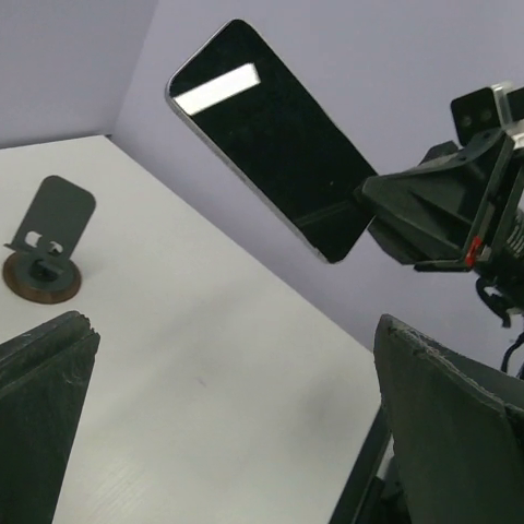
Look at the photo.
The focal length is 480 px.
- the phone at (241, 100) measured length: 0.144 m
- the phone at (241, 100) camera range: 0.260 m
